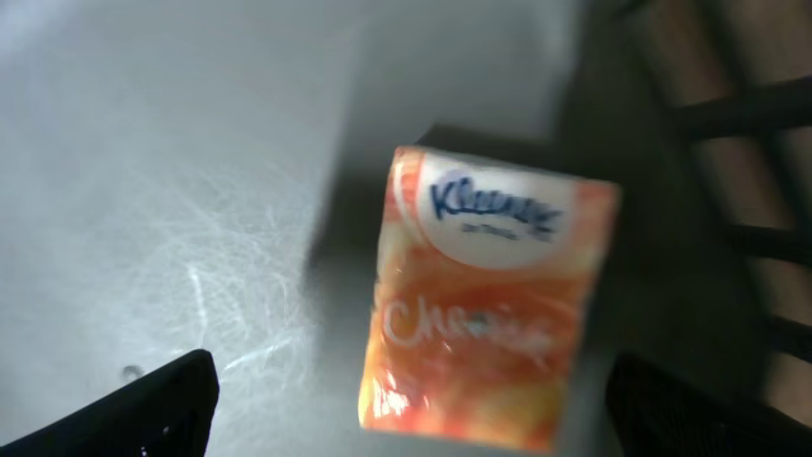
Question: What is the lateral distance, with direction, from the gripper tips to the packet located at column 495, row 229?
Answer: The TCP must translate sideways to align with the packet located at column 495, row 229, by 2 cm right.

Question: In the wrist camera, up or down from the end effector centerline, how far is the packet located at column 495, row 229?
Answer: On the wrist cam picture, the packet located at column 495, row 229 is away from where the fingers aim, vertically, by 3 cm up.

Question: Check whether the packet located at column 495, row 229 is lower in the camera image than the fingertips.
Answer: No.

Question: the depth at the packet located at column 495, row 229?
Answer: From where the picture was taken, the packet located at column 495, row 229 is about 10 cm away.

